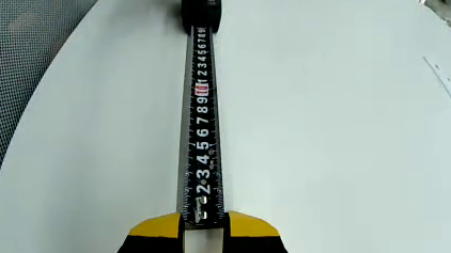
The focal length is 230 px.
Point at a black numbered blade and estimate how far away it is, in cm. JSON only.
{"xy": [203, 211], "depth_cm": 11.7}
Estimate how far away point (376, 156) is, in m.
0.150
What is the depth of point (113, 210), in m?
0.128
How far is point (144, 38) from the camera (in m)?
0.248
